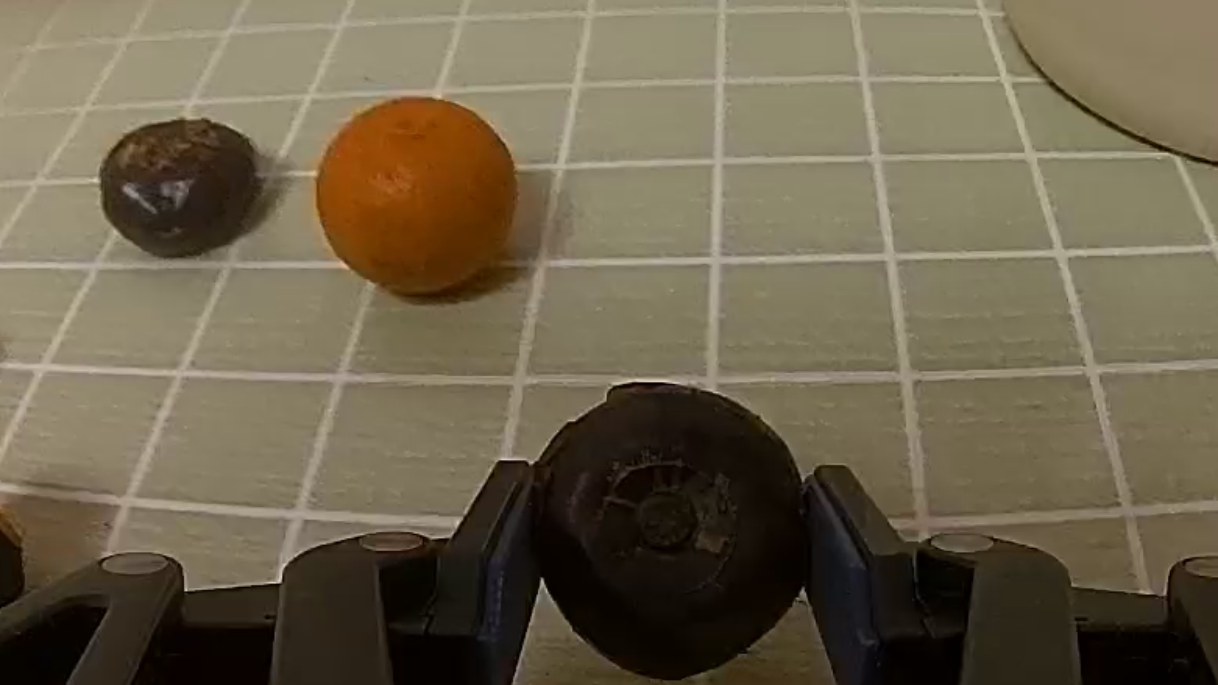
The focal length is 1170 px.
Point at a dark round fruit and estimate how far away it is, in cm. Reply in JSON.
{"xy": [671, 503], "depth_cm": 13.3}
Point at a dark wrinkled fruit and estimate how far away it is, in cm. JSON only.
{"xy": [177, 180], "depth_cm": 26.0}
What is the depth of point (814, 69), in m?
0.31
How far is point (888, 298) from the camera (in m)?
0.24
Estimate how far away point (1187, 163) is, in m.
0.27
